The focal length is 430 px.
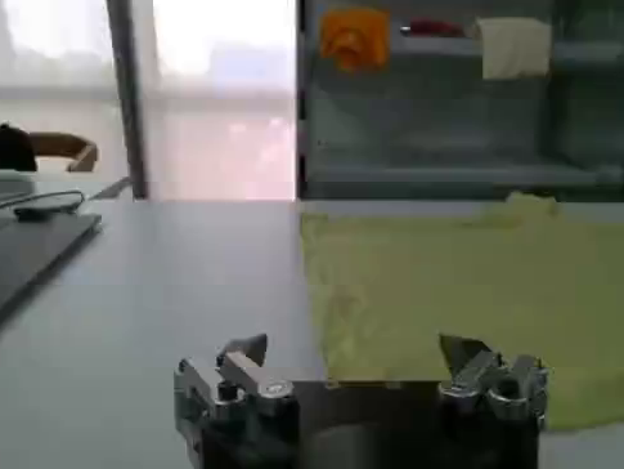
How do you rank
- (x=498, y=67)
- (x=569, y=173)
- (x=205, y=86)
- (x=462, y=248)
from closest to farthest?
(x=462, y=248)
(x=498, y=67)
(x=569, y=173)
(x=205, y=86)

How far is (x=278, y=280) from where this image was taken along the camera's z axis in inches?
17.14

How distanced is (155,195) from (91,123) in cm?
37.5

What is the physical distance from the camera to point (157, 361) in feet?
1.02

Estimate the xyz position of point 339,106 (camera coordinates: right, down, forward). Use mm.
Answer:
(98, -461, 1533)

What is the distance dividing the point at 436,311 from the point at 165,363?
0.23 m

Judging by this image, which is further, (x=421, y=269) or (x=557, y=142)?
(x=557, y=142)

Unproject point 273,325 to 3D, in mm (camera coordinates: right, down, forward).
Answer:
(-32, 76, 357)

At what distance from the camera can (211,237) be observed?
0.55 m

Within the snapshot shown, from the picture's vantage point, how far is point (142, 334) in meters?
0.34

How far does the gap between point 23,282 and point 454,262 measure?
434 millimetres

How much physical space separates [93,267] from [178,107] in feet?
4.68

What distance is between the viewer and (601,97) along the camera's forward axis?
1.32 metres

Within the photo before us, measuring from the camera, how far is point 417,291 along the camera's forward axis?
40.9 centimetres

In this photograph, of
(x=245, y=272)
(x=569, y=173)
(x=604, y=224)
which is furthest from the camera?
(x=569, y=173)

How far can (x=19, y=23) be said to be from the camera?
1.65 metres

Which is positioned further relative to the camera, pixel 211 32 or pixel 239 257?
pixel 211 32

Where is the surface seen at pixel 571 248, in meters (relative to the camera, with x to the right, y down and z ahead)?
(0.329, 0.017, 0.521)

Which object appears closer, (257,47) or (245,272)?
(245,272)

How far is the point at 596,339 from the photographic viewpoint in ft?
1.09

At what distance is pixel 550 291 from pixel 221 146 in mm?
1564

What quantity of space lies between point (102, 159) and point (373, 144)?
1.14 metres

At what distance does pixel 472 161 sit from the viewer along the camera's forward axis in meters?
1.36
